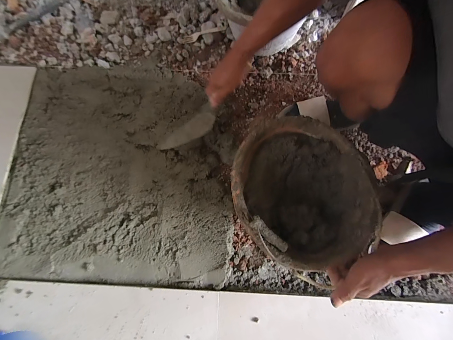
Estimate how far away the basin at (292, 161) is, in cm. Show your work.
Edge pixels: (304, 116), (304, 270)
Real size ~ 31.3 cm
Size in pixels = 270 - 116 = 154 px
Focal length ~ 210 px
Distance from the camera = focal length * real size / size in pixels = 210 * 31.3 / 154 = 42.7 cm
